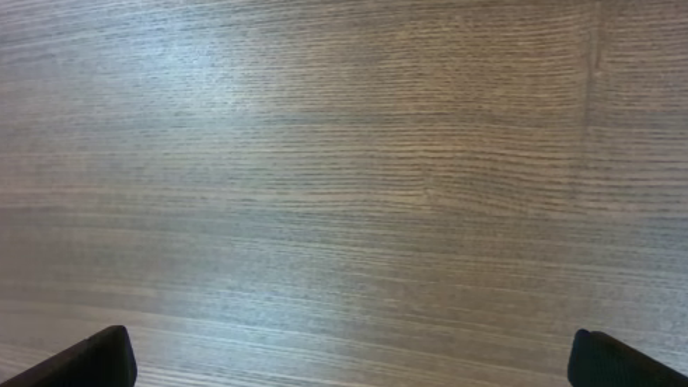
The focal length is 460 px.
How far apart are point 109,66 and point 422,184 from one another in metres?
0.203

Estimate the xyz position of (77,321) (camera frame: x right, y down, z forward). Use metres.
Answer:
(-0.204, 0.098, 0.356)

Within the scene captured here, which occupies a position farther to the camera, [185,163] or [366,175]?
[185,163]

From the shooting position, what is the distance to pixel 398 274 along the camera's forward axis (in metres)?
0.264

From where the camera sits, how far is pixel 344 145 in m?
0.251

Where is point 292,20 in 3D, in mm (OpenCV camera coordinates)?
(-27, -92, 240)

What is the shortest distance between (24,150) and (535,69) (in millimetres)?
334

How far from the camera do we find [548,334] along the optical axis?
24.7 cm

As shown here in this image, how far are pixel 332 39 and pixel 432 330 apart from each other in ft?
0.571

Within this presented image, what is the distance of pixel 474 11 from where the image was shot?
213 mm

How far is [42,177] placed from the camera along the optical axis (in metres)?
0.323

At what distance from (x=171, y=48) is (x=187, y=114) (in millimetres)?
39

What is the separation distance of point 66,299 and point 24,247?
0.164ft

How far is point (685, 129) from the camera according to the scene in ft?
0.657

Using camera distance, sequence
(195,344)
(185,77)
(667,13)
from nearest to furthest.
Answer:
(667,13) < (185,77) < (195,344)

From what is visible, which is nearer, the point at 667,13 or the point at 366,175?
the point at 667,13

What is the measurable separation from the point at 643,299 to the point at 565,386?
0.067 meters

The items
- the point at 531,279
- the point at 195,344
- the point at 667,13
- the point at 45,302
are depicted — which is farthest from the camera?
the point at 45,302

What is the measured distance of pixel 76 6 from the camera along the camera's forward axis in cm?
27.6

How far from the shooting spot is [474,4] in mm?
212

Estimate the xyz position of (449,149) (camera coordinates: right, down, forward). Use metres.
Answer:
(0.055, -0.023, 0.235)

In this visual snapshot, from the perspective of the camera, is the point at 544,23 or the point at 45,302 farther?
the point at 45,302

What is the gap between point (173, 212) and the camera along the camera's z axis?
29.9cm
